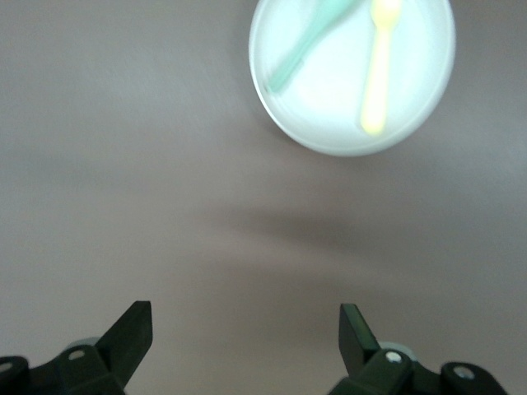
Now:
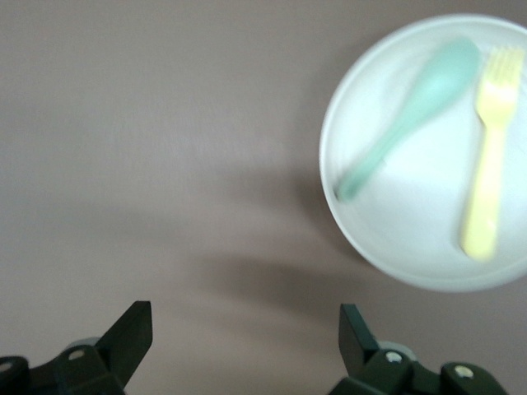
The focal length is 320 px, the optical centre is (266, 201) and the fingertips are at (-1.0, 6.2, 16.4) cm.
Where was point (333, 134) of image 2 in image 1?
[260, 40]
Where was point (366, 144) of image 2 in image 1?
[288, 47]
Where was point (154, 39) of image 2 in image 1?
out of view
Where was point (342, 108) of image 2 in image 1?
[266, 18]
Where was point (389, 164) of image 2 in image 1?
[306, 64]
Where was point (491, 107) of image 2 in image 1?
[380, 11]
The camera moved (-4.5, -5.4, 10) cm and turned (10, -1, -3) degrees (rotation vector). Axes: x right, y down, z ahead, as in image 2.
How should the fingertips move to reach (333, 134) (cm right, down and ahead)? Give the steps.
Same point in image 1: (260, 40)
Lens distortion: small
With the camera's turn undone = (260, 40) rotated by (-10, 1, 3) degrees = (272, 105)
Parallax in x = 272 - 333 = -61 px
Pixels from centre = 272 - 266 = 6 px
Depth = (focal length × move right - pixels from centre × move ahead) / parallax = (320 × (-4.5) - 6 × 10) / (-61) = (-1440 - 60) / (-61) = -1500 / (-61) = 24.6 cm
Right of the camera = (x - centre x) × depth / focal length = (333 - 266) × 24.6 / 320 = 5.2 cm
Down from the camera = (y - centre y) × depth / focal length = (134 - 201) × 24.6 / 320 = -5.2 cm
Offset = (right, down, depth) - fingertips = (5.2, -5.2, 24.6) - (-1.0, 6.2, 16.4) = (6.2, -11.4, 8.2) cm
Is that point where the fingertips would close? no
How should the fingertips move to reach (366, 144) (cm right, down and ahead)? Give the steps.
Same point in image 1: (288, 47)
Lens distortion: small
With the camera's turn undone = (288, 47) rotated by (-10, 1, 3) degrees = (298, 112)
Parallax in x = 298 - 366 = -68 px
Pixels from centre = 298 - 266 = 32 px
Depth = (focal length × move right - pixels from centre × move ahead) / parallax = (320 × (-4.5) - 32 × 10) / (-68) = (-1440 - 320) / (-68) = -1760 / (-68) = 25.9 cm
Right of the camera = (x - centre x) × depth / focal length = (366 - 266) × 25.9 / 320 = 8.1 cm
Down from the camera = (y - centre y) × depth / focal length = (144 - 201) × 25.9 / 320 = -4.6 cm
Offset = (right, down, depth) - fingertips = (8.1, -4.6, 25.9) - (-1.0, 6.2, 16.4) = (9.1, -10.8, 9.5) cm
Is that point where the fingertips would close? no
